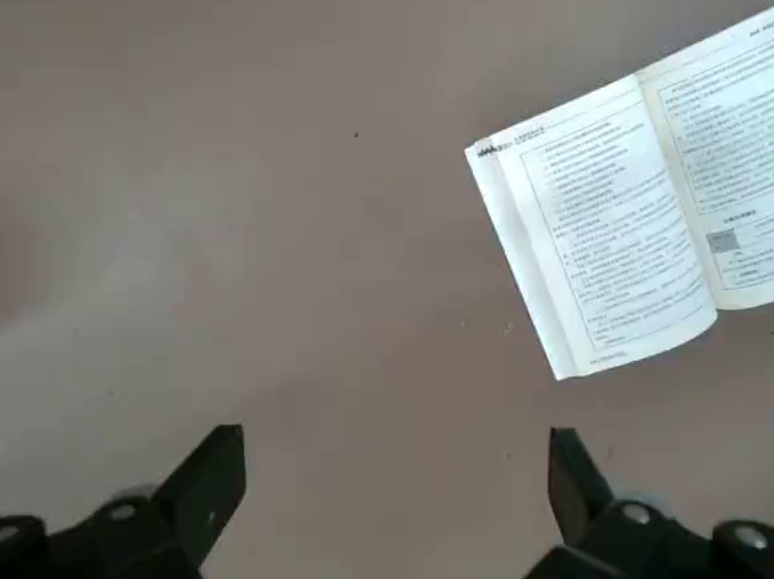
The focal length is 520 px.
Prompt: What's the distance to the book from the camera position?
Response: 0.465 meters.

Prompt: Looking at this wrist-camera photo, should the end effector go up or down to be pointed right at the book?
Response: Up.

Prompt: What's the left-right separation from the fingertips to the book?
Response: Right 0.230 meters.

